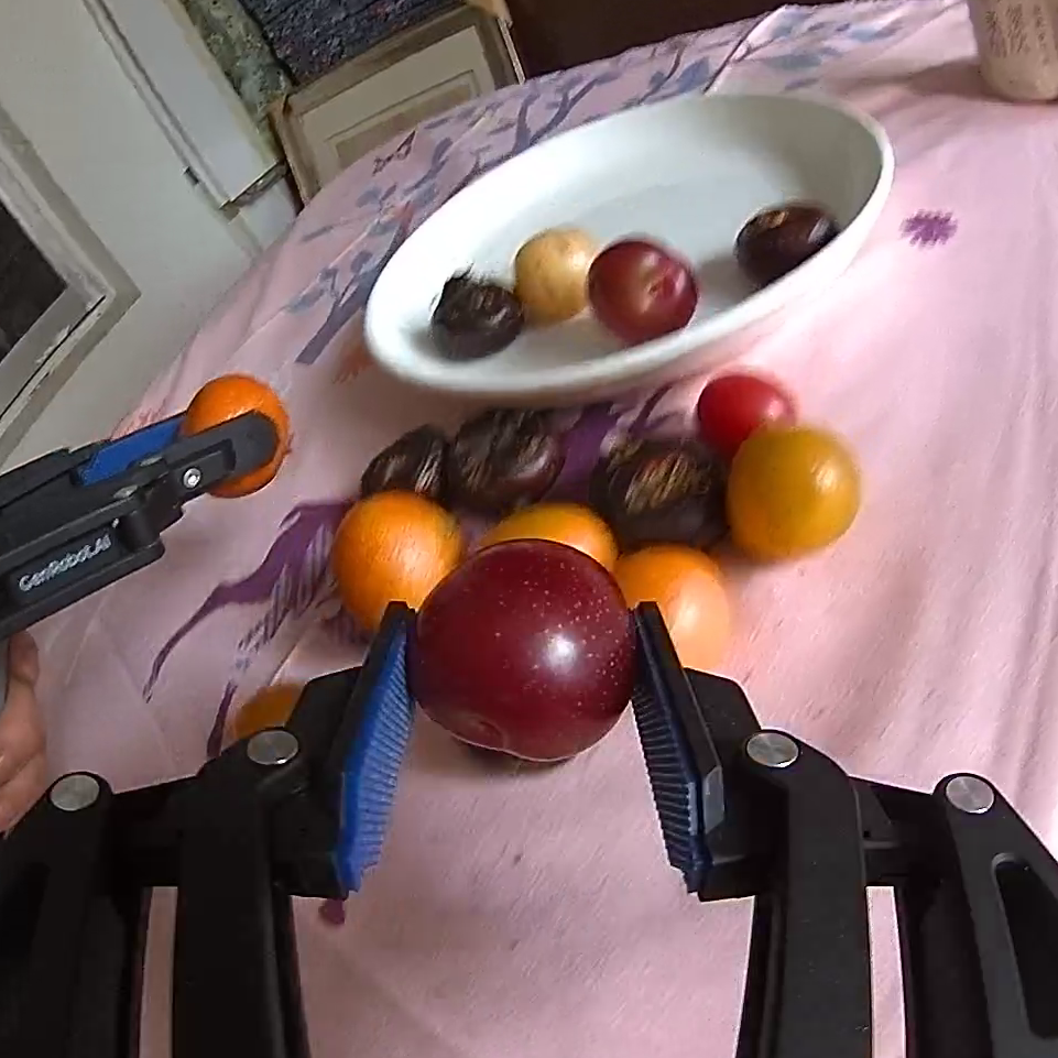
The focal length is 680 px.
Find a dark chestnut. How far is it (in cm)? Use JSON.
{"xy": [781, 238], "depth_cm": 23.1}
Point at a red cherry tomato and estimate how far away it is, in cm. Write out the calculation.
Location: (738, 402)
Edges: (699, 432), (778, 386)
Size in the image = sqrt((778 - 699)**2 + (432 - 386)**2) = 91 px
Real size ~ 2.8 cm
Depth = focal length * real size / size in the image = 680 * 2.8 / 91 = 20.9 cm
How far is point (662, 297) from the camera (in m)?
0.232
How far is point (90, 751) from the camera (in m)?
0.251
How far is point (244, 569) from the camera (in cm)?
29.3
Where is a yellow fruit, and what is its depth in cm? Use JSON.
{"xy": [793, 477], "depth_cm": 16.3}
